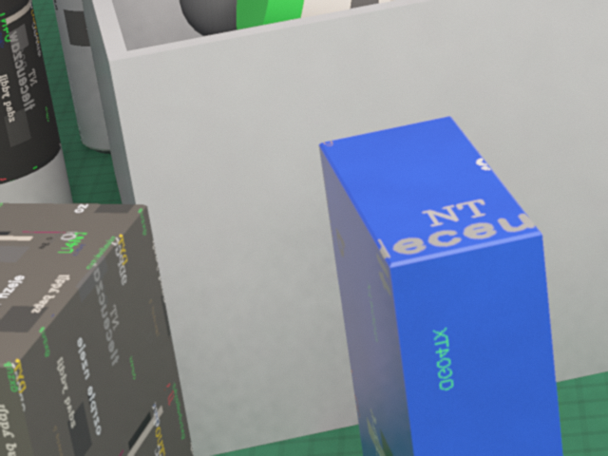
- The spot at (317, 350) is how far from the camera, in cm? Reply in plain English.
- 77.0 cm or so.
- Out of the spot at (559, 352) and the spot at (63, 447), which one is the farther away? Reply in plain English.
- It's the spot at (559, 352).
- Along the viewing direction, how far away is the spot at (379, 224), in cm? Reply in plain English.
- Around 54.9 cm.
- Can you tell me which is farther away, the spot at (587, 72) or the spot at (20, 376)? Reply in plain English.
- That's the spot at (587, 72).
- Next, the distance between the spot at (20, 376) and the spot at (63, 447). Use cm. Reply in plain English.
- Looks like 3.5 cm.
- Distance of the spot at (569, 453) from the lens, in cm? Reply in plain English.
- Approximately 74.7 cm.
